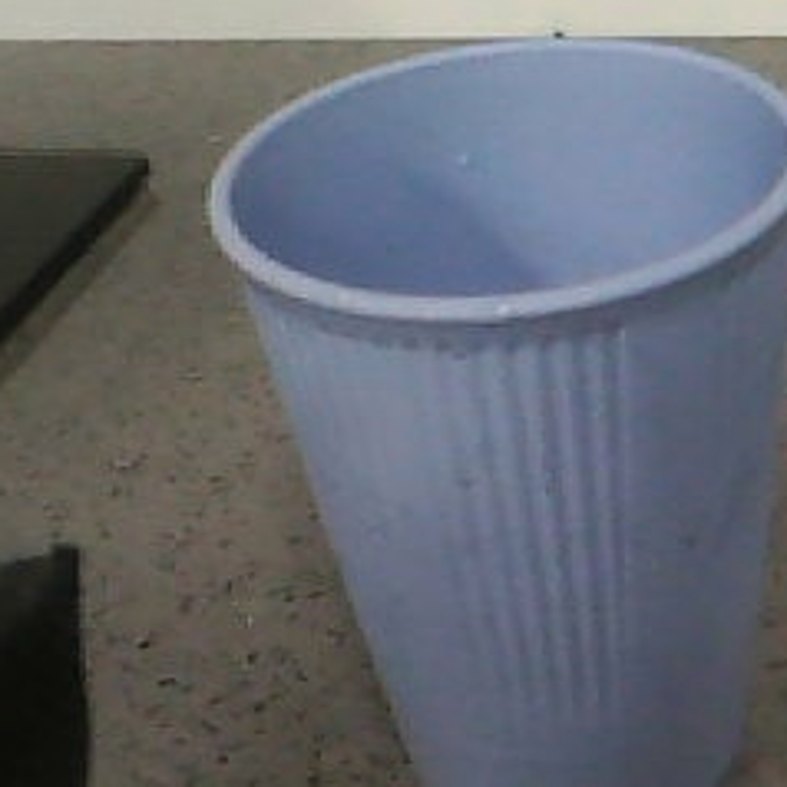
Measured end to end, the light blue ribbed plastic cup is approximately 119 millimeters.
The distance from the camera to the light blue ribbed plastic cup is 267 millimeters.
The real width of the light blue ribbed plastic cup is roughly 69 millimeters.
